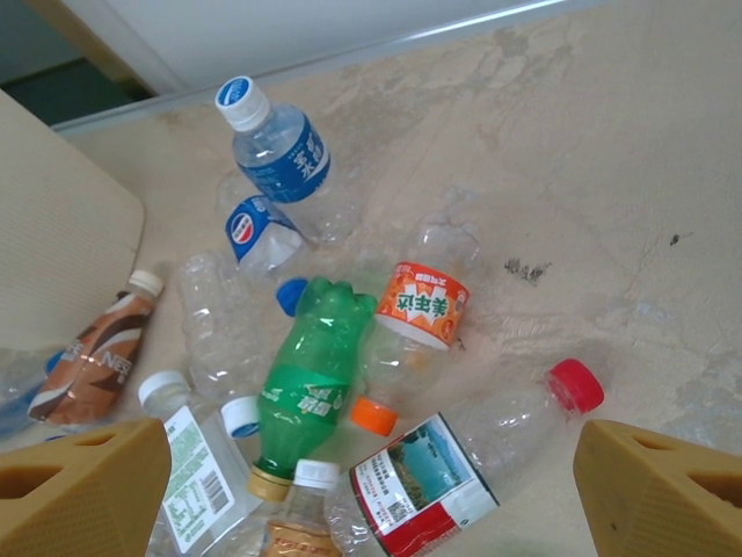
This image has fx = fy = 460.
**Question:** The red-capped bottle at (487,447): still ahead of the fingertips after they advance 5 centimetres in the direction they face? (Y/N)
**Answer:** Y

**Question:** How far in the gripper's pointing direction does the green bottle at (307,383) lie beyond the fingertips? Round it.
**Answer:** around 18 centimetres

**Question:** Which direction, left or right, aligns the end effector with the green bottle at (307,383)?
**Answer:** left

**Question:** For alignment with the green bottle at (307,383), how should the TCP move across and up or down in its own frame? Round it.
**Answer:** 4 centimetres left, 13 centimetres down

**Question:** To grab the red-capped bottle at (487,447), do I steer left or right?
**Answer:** right

